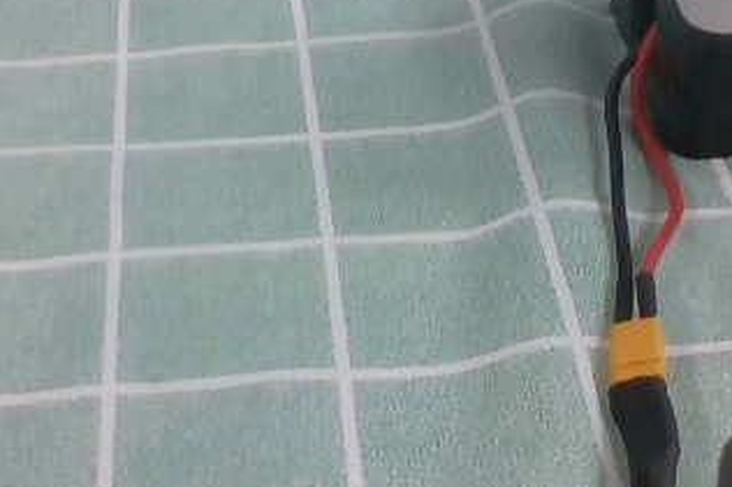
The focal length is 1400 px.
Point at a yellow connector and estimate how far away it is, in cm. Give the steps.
Location: (633, 355)
Endpoints: (608, 352), (665, 352)
Apparent size = 665 - 608 = 57 px
Physical size ≈ 1.1 cm
Depth = focal length · physical size / apparent size = 1400 · 1.1 / 57 = 27.0 cm
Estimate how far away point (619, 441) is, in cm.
27.4
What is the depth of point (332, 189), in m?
0.345
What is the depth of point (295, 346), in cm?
30.6
